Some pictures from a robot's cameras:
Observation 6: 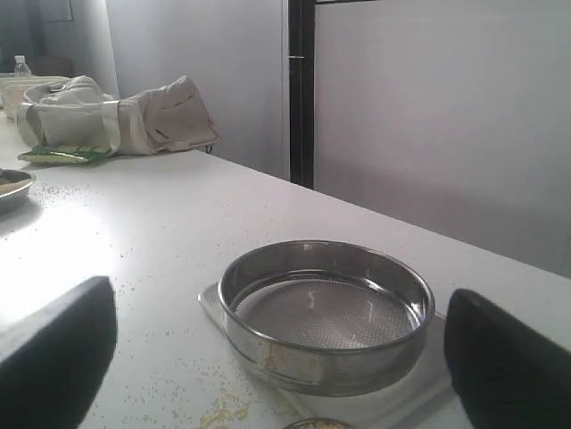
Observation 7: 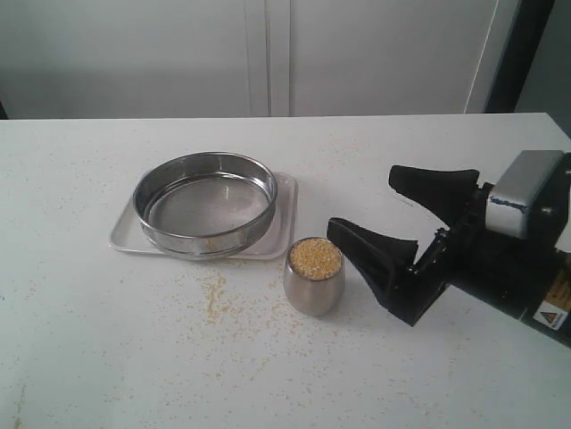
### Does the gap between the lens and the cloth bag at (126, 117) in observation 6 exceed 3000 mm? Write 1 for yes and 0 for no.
0

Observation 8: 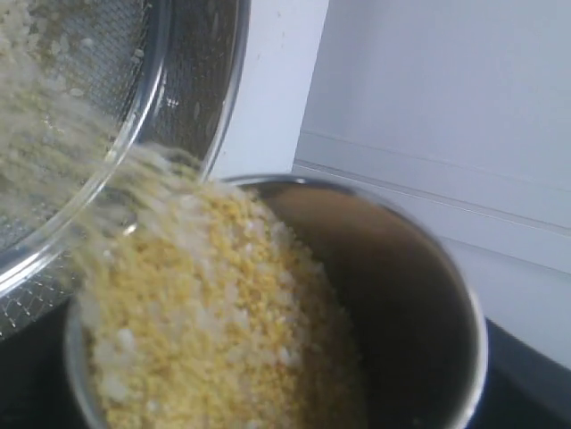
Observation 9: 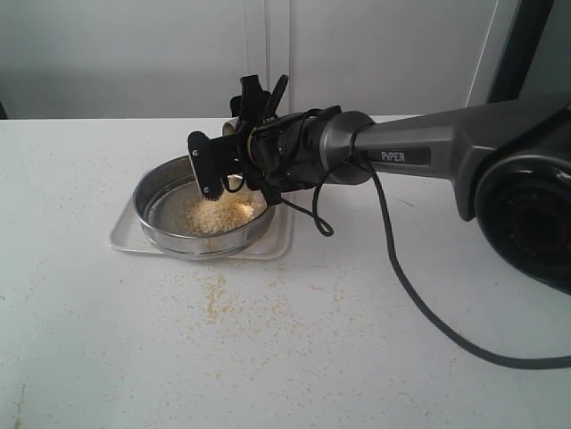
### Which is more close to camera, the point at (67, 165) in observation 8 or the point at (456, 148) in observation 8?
the point at (67, 165) in observation 8

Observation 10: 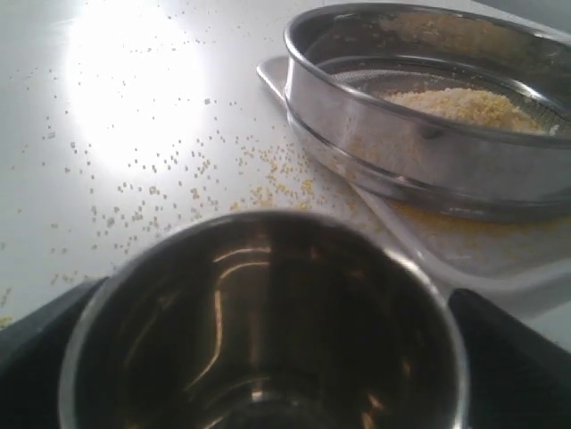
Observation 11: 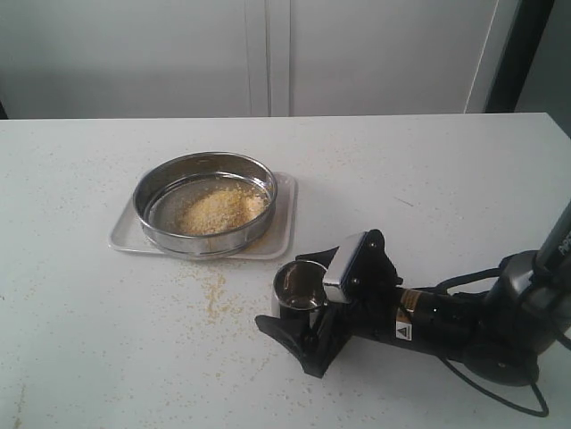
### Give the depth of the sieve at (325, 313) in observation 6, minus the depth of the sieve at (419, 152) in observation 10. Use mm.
298 mm

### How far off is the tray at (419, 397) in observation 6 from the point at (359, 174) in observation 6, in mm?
1061 mm

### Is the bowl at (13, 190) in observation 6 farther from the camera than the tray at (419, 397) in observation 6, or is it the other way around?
the bowl

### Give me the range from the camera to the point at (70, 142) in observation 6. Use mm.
1217 mm

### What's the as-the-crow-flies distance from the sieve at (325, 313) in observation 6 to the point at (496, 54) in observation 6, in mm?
823 mm

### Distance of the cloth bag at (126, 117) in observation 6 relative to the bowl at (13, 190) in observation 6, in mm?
388 mm

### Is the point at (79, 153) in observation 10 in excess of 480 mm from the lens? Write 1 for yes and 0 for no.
0

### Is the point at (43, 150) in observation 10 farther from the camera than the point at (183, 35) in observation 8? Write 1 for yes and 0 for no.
1

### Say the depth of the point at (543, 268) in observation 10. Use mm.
198 mm

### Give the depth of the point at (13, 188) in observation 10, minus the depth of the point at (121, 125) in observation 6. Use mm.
-937 mm

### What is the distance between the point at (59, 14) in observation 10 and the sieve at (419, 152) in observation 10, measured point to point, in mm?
449 mm

